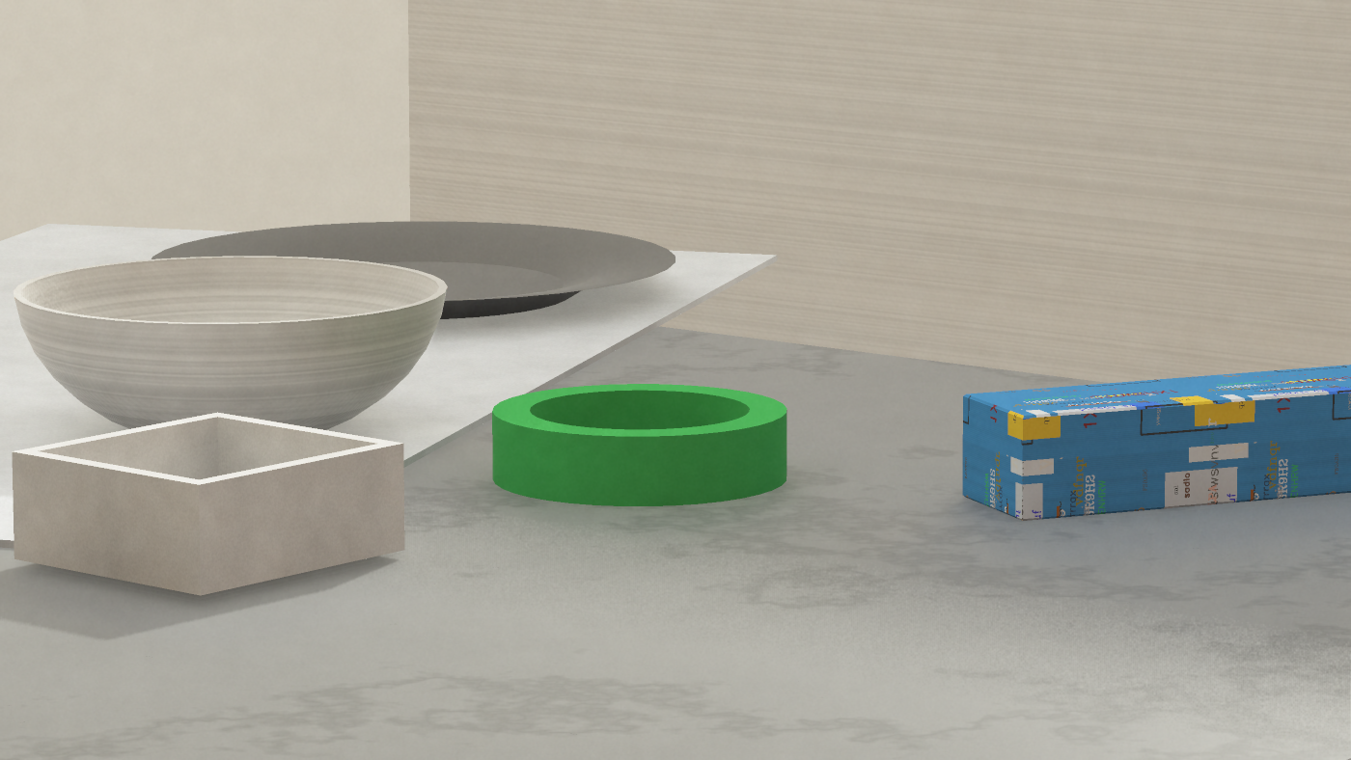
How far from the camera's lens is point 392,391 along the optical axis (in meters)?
2.103

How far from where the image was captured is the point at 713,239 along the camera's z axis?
8.503 ft

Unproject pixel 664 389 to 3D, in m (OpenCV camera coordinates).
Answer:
(-0.004, 0.003, 1.983)

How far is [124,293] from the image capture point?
2079 mm

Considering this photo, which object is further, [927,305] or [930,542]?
[927,305]

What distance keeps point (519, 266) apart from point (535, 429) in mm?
469

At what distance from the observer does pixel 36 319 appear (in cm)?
198.3

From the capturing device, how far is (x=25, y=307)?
1.989 m

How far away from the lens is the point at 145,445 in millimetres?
1832

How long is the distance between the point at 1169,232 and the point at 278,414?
0.588 metres

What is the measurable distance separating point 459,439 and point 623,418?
71 mm

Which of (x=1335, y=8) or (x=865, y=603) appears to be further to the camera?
(x=1335, y=8)

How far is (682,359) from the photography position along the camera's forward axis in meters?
2.186

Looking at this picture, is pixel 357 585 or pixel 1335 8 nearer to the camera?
pixel 357 585

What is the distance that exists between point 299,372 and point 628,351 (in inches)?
10.59

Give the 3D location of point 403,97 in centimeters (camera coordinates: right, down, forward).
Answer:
(-30.0, -31.2, 622.7)

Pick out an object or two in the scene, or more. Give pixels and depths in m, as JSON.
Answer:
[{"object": "bowl", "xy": [232, 356], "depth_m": 1.949}, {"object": "tray", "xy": [214, 521], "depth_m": 1.748}]

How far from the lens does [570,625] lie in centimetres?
171.6
